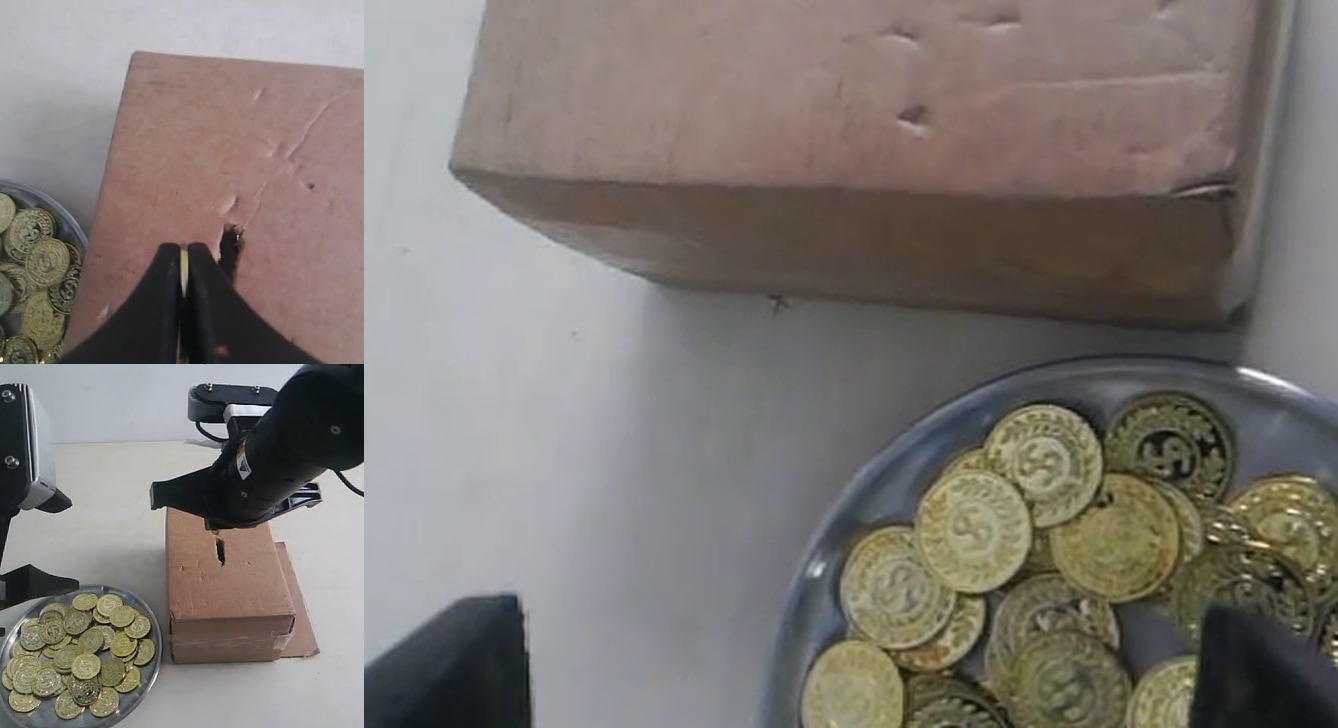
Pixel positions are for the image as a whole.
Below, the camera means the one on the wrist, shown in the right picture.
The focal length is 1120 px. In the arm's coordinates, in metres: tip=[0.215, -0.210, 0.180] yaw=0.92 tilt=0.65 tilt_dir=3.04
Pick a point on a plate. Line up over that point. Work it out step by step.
Plate: at (822, 573)
Going straight down, the gripper lands at: (1144, 628)
Error right in the picture ~ -0.091 m
Error up in the picture ~ 0.014 m
Picture right, in the arm's axes = (cos(yaw), sin(yaw)) = (cos(0.92), sin(0.92)) = (0.606, 0.796)
Picture up, in the arm's axes = (-sin(yaw), cos(yaw)) = (-0.796, 0.606)
Move = error right * picture right + error up * picture up = -0.091 * (0.606, 0.796) + 0.014 * (-0.796, 0.606) = (-0.066, -0.064) m
Goal = tip + move = (0.215, -0.210) + (-0.066, -0.064) = (0.149, -0.274) m
Distance to move = sqrt((-0.066)**2 + (-0.064)**2) = 0.092 m
Lined up before moving (within 0.02 m)? 0.092 >= 0.02, so no
